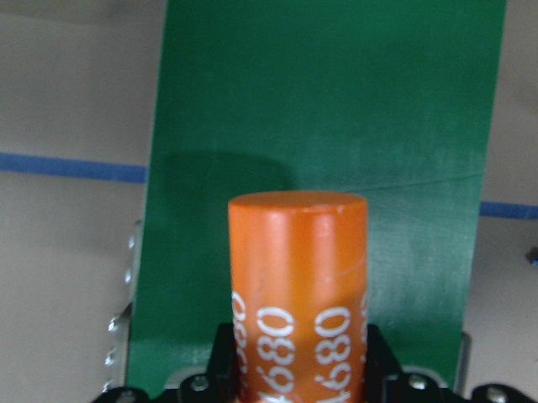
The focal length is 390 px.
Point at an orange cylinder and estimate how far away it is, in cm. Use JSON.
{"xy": [298, 243], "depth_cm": 11.4}
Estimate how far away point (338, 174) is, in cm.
16.9
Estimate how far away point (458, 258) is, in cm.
17.9
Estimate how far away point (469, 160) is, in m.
0.177
